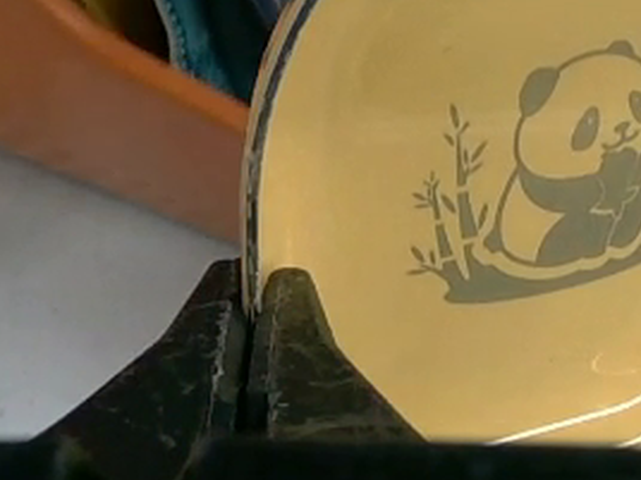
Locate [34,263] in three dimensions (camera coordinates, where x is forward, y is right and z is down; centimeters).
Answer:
(39.8, -12.2, 1.0)

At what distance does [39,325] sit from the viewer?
1.300 feet

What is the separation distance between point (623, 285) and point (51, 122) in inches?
8.39

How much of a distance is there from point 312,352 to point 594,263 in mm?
102

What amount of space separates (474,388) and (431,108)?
2.39 inches

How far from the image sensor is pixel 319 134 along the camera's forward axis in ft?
0.502

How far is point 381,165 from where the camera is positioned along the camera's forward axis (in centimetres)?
16.2

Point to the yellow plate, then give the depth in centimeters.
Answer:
[627, 151], 18.2 centimeters

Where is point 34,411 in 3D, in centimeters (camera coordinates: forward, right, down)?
(39.1, -11.8, 7.1)

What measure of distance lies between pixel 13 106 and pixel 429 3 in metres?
0.213

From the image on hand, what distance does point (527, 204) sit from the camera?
17.8 cm

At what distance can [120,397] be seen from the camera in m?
0.092

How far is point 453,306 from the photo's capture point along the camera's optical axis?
0.590ft

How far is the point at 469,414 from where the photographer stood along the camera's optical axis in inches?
7.56

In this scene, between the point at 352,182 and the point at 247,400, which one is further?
the point at 352,182

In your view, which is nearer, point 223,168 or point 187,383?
point 187,383

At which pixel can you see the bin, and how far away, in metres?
[8,32], 0.263 metres

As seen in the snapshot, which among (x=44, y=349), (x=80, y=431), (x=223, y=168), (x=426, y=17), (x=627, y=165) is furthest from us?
(x=44, y=349)

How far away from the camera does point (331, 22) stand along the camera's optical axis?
0.144 m
